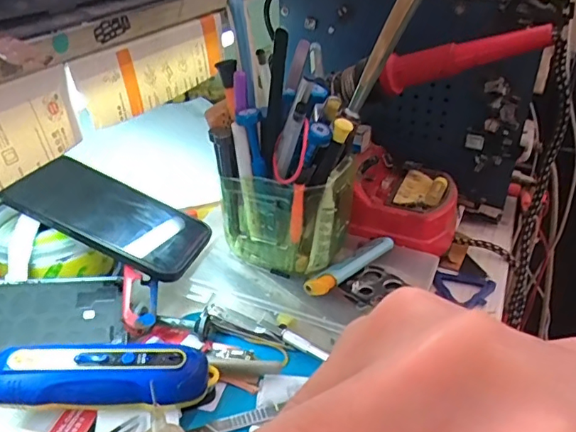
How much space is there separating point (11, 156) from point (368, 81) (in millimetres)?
215

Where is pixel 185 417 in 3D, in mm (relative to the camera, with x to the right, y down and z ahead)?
(-60, 118, 304)

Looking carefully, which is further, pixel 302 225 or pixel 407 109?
pixel 407 109

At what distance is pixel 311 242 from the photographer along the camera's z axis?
1.233 ft

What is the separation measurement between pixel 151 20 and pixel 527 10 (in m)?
0.278

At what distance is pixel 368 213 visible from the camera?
1.375ft

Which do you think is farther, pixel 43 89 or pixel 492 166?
pixel 492 166

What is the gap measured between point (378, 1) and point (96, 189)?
0.262 meters

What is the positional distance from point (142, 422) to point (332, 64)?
0.323 meters

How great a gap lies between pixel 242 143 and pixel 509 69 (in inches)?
8.74

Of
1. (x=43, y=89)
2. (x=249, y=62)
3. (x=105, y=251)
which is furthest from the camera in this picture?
(x=105, y=251)

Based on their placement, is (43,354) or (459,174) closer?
(43,354)

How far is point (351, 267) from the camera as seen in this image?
1.219ft

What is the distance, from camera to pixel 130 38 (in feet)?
1.058

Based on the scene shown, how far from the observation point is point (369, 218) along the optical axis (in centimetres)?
42.1

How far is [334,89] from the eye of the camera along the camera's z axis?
403 mm

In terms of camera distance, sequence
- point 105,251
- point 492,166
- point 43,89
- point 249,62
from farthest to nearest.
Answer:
point 492,166
point 105,251
point 249,62
point 43,89

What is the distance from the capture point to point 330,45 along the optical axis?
45.2 centimetres

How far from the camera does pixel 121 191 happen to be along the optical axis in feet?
1.370

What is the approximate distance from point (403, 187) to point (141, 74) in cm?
23.2

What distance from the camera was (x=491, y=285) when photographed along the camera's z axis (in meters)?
0.420

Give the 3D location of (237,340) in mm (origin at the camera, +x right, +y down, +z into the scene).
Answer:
(-35, 88, 363)

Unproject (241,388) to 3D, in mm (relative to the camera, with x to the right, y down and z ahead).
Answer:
(-29, 110, 329)
